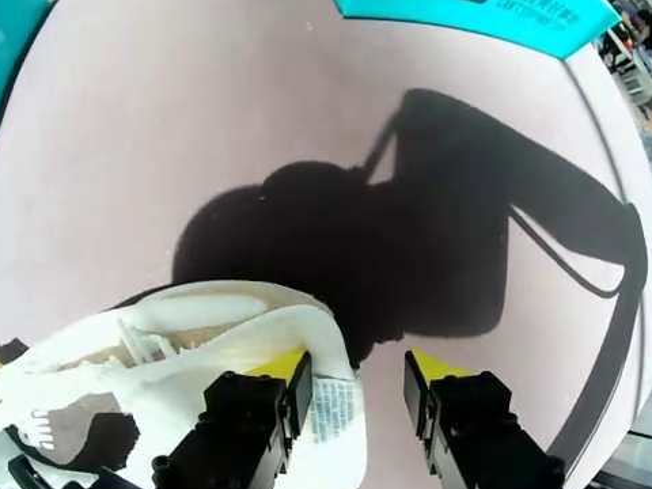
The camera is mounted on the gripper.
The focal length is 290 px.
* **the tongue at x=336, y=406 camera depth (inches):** 4
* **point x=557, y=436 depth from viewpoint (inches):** 7
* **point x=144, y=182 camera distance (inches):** 6
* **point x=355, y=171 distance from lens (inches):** 7
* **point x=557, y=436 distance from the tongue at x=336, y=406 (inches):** 11
